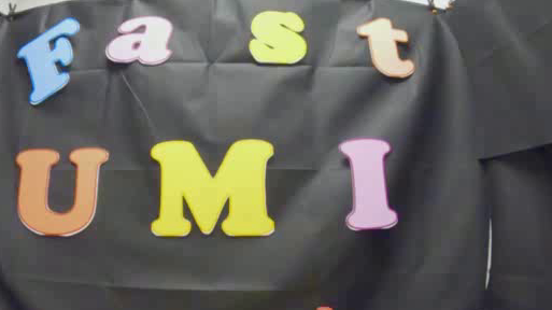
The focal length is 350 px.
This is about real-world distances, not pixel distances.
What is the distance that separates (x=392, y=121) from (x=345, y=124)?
15.6cm

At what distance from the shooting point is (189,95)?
3.404 feet

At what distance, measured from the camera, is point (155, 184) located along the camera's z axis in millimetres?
955

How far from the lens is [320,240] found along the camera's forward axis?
961 mm

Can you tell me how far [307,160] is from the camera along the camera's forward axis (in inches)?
40.64

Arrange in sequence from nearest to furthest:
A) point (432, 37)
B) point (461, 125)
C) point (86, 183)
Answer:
1. point (86, 183)
2. point (461, 125)
3. point (432, 37)

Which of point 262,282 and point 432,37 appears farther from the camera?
point 432,37

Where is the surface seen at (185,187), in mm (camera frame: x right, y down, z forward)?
(-258, 105, 966)

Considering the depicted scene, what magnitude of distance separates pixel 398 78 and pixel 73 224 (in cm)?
117.9

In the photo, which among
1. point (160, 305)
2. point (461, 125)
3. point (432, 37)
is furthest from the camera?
point (432, 37)

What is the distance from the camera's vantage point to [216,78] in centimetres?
106.6

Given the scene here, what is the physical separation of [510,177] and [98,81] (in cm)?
136.1

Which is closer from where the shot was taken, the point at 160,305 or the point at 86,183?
the point at 160,305

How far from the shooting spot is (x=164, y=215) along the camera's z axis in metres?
0.935

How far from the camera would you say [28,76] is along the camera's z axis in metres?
0.992

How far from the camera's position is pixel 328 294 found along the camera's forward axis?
3.044 ft

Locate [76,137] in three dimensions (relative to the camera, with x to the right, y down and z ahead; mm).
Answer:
(-612, -84, 952)

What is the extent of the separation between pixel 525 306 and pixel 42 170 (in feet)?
5.116

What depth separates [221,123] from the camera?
1027 mm

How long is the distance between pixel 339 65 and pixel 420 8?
0.545m

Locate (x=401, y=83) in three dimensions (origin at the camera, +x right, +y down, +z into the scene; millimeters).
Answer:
(435, -295, 1126)

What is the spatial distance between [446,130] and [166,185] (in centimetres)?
91.5

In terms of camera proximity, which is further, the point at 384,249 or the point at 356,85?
the point at 356,85
